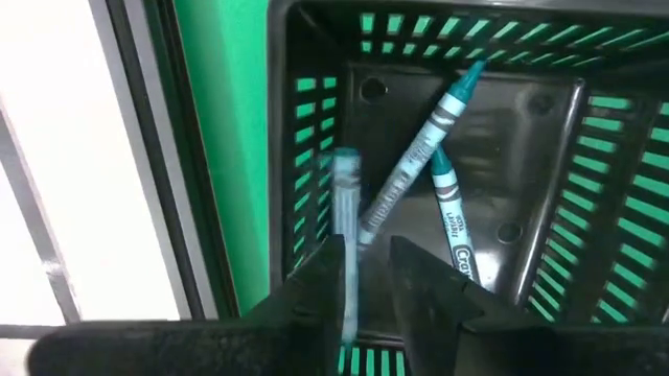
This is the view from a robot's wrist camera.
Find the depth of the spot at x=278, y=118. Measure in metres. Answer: 0.083 metres
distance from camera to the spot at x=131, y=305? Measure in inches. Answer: 7.0 inches
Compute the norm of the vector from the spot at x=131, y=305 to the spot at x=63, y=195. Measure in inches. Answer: 2.6 inches
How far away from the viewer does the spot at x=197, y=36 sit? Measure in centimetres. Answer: 12.8 centimetres
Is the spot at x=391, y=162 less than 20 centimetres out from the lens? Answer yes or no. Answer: Yes
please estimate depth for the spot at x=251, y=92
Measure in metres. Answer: 0.134 metres
